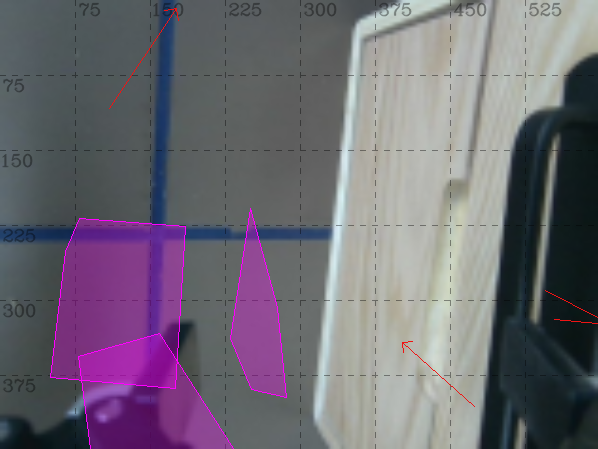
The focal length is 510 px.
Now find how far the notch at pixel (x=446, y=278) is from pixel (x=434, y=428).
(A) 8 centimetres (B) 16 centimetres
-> A
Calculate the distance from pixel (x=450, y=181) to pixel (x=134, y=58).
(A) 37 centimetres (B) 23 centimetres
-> B
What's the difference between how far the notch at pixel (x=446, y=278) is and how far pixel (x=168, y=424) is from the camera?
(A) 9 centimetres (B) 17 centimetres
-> B
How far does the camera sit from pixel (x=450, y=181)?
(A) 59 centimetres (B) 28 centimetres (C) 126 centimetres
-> B
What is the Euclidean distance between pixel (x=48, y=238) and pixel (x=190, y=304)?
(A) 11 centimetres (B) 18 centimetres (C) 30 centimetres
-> A
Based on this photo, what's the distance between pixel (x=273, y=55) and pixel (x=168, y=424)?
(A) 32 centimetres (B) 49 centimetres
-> A
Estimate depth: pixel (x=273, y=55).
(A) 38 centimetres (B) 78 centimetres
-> A
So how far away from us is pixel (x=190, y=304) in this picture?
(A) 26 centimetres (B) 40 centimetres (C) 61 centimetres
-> B
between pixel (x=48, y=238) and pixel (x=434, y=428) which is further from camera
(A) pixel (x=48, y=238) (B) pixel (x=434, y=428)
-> A
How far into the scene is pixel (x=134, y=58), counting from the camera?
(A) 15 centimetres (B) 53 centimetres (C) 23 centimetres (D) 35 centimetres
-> D
